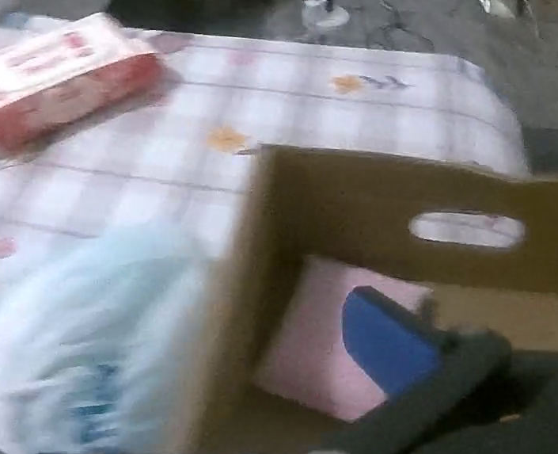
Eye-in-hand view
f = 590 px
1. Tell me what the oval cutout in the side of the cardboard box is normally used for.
Carrying the box by hand
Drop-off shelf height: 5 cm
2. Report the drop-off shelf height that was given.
5 cm
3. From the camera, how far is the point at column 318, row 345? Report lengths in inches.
Around 14.9 inches.
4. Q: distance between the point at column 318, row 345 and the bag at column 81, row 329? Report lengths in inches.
Close to 6.4 inches.
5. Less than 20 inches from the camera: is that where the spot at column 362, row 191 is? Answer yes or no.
Yes.
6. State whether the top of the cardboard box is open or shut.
The top of the cardboard box is open.
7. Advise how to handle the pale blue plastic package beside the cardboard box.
Grip it gently so the thin plastic doesn't tear.
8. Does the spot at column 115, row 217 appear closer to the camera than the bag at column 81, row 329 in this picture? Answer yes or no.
No.
